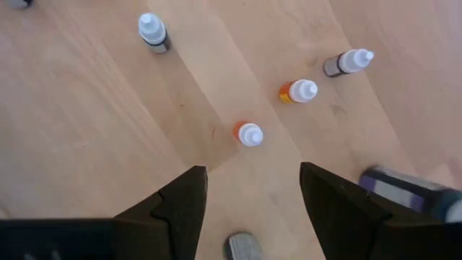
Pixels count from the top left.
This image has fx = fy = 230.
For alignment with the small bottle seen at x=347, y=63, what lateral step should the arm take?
right by 0.081 m

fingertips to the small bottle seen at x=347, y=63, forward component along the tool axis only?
about 0.095 m

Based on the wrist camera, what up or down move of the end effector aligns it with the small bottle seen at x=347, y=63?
up by 0.041 m

